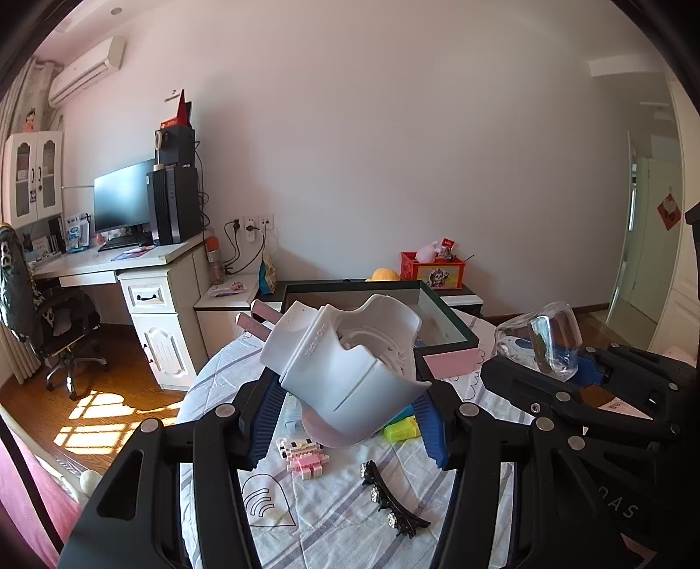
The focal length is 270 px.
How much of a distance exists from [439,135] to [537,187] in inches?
34.12

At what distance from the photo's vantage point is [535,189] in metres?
1.484

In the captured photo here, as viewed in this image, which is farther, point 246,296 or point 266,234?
point 266,234

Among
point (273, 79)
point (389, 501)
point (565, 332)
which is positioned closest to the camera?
point (565, 332)

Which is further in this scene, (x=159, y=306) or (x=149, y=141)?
(x=149, y=141)

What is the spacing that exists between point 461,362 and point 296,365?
0.326 metres

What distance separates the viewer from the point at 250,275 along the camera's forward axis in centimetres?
144.4

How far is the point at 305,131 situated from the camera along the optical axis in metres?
1.265

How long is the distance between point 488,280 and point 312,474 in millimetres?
1830

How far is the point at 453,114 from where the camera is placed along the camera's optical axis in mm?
1282

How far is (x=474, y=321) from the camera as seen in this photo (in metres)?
0.491

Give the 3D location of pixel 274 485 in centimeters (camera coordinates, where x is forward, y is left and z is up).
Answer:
(19.8, 6.6, -18.5)

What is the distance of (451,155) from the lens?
137.8 centimetres

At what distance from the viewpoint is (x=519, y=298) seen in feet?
5.868

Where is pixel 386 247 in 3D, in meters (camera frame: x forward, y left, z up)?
(1.543, -0.241, 0.240)

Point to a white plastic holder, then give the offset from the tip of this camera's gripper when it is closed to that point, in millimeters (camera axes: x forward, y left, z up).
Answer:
(350, 368), offset (-54, -2, 12)

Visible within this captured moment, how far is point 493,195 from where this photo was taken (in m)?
1.483

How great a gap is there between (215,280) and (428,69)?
1.771m
